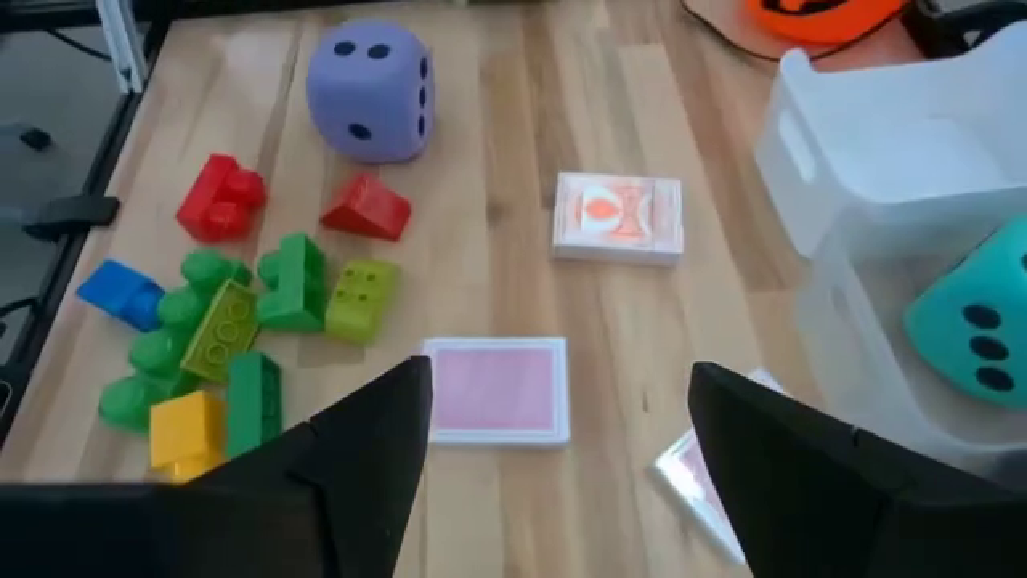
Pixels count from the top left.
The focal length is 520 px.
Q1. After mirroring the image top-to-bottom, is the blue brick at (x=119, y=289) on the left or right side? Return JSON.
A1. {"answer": "left"}

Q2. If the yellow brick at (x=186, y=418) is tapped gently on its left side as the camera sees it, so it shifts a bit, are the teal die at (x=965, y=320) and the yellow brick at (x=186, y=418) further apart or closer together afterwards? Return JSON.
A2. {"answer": "closer together"}

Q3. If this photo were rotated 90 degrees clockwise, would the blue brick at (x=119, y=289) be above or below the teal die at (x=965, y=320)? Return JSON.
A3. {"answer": "above"}

